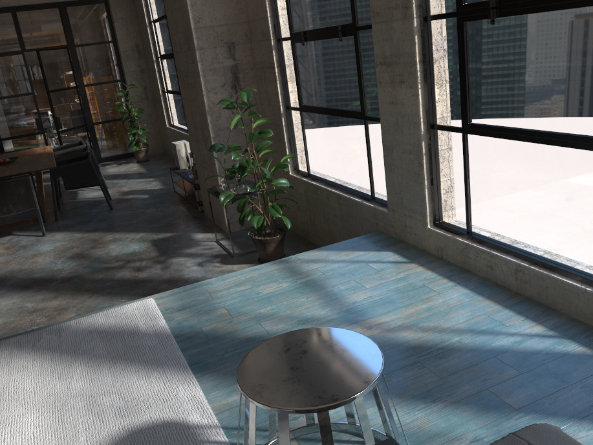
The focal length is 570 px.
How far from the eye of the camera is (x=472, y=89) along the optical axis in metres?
3.08

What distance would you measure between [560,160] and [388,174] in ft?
4.64

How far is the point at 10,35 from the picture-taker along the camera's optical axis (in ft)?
34.7

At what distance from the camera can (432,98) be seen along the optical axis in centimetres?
341

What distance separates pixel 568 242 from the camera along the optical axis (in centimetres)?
273

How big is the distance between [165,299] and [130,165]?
798cm

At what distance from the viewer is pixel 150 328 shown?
3.18 metres

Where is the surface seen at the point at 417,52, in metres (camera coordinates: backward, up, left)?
(-3.34, 1.00, -0.71)

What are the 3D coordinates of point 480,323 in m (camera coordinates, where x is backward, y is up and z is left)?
(-2.78, -0.49, -0.89)

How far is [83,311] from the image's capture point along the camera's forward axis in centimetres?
467

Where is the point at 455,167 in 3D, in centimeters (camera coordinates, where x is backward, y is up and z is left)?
(-337, 33, -94)

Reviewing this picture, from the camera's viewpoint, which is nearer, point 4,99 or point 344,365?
point 344,365

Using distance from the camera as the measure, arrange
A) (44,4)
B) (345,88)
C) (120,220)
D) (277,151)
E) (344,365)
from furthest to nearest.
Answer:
(44,4), (120,220), (277,151), (345,88), (344,365)

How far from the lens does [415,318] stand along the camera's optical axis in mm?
2909

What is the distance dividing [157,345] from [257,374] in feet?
4.63

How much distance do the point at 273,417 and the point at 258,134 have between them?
120 inches

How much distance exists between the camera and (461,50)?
121 inches

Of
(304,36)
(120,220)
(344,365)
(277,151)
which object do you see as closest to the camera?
(344,365)

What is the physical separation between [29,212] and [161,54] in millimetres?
3679

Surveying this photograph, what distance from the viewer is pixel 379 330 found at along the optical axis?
2837 millimetres

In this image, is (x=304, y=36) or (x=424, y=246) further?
(x=304, y=36)

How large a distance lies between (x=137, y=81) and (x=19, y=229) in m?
4.96

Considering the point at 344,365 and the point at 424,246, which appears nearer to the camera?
the point at 344,365
